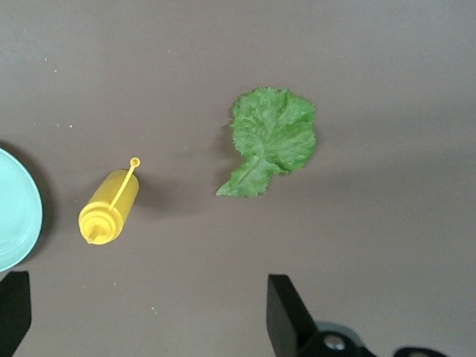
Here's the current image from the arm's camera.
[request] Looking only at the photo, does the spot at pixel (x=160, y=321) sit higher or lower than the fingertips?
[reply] lower
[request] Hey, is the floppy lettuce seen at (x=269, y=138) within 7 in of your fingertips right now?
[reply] no
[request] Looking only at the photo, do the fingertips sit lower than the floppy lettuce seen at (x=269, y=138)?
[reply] yes
